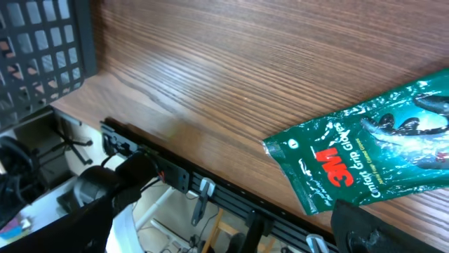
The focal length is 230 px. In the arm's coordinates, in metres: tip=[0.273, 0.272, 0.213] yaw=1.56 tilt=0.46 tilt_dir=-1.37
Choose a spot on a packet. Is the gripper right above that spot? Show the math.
Packet: pixel (371, 158)
Going straight down, the gripper lands at: (305, 70)
Gap right in the picture ≈ 0.093 m
Gap up in the picture ≈ -0.086 m
Picture right, in the arm's axes = (cos(yaw), sin(yaw)) = (cos(1.56), sin(1.56)) = (0.011, 1.000)
Picture up, in the arm's axes = (-sin(yaw), cos(yaw)) = (-1.000, 0.011)
Move = gap right × picture right + gap up × picture up = 0.093 × (0.011, 1.000) + (-0.086) × (-1.000, 0.011) = (0.087, 0.092) m
New position = tip + move = (0.273, 0.272) + (0.087, 0.092) = (0.360, 0.364) m
Distance to move = √(0.087² + 0.092²) = 0.127 m
Lined up (within 0.02 m)? 0.127 ≥ 0.02, so no
